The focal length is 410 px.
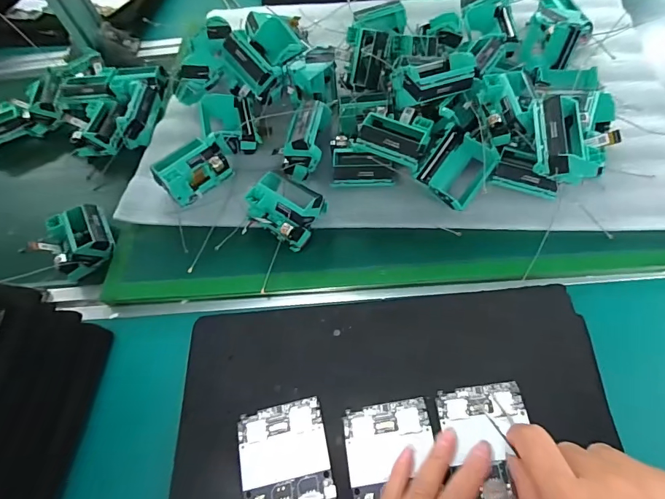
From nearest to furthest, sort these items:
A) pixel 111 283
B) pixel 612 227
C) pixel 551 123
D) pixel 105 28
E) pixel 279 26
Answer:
pixel 551 123, pixel 612 227, pixel 111 283, pixel 279 26, pixel 105 28

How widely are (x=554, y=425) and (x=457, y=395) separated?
73mm

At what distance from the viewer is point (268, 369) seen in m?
0.360

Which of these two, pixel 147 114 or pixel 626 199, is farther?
pixel 147 114

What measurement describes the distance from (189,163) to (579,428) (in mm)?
434

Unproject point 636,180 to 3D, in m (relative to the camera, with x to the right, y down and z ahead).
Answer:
(0.313, -0.071, 0.401)

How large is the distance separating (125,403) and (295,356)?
6.51 inches

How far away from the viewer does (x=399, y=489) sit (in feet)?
0.923

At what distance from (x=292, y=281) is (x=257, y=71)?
0.237 metres

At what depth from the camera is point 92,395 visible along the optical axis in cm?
38.2

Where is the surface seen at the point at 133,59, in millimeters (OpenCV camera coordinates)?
(-317, -305, 675)

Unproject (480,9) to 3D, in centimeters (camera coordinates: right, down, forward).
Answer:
(19.9, -32.0, 53.4)

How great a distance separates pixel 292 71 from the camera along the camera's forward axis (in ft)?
1.509

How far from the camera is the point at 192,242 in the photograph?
0.442 metres

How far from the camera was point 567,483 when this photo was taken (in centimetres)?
21.3

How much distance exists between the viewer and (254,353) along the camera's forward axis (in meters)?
0.366

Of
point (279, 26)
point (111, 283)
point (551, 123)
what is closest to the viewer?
point (551, 123)

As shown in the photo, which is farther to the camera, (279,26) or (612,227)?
(279,26)

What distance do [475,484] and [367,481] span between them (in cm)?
7.9

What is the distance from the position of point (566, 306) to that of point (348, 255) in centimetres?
21.2

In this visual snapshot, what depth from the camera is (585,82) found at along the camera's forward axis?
1.500 ft

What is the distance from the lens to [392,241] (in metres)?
0.433

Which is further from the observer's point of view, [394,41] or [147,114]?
[147,114]
